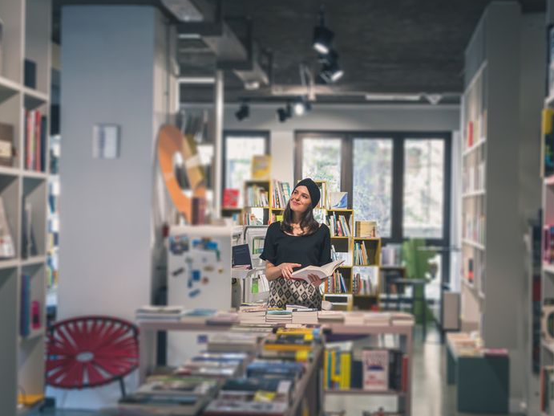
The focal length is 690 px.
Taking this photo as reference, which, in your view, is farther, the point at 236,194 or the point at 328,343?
the point at 236,194

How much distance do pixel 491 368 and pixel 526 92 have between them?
2260 millimetres

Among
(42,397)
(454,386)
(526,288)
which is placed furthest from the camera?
(454,386)

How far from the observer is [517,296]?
5524 millimetres

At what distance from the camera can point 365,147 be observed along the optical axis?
11.9 meters

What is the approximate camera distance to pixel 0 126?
3.00m

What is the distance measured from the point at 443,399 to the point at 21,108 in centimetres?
445

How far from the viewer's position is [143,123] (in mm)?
5736

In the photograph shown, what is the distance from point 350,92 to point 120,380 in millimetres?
5823

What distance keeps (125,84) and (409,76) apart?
4834 millimetres

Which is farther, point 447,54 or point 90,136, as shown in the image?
point 447,54

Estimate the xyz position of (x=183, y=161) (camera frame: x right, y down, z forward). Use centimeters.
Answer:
(-87, -43, 641)

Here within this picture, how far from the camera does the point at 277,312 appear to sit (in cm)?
60

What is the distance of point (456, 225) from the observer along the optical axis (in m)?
11.6

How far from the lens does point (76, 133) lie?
5.78 m

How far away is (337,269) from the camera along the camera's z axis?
612 mm

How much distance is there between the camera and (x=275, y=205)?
61 cm

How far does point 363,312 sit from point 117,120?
278cm

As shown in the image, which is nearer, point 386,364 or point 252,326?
point 252,326

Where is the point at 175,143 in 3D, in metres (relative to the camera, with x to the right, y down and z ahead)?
(-0.91, -0.57, 6.13)

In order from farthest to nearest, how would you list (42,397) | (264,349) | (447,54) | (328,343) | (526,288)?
(447,54), (526,288), (328,343), (42,397), (264,349)

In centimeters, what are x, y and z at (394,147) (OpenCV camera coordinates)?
(204, -106, 1190)

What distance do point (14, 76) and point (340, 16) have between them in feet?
13.0
